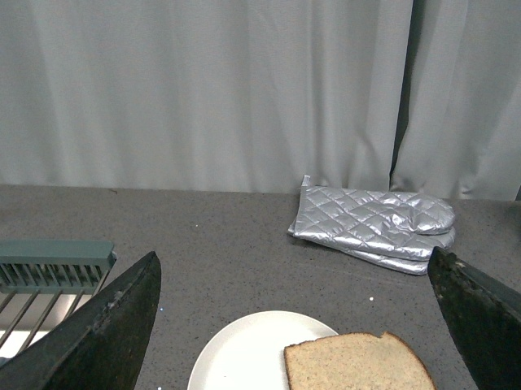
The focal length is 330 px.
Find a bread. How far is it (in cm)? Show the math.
Position in the image: (359, 361)
Opposite edges: (285, 360), (420, 360)
Span in the image = 420 - 285 = 135 px
True span ~ 13.5 cm
Distance = focal length * true span / span in the image = 330 * 13.5 / 135 = 33.0 cm
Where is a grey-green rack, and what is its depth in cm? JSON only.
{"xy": [49, 267], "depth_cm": 46.1}
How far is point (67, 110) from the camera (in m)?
0.566
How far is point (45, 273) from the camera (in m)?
0.468
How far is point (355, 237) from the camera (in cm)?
49.0
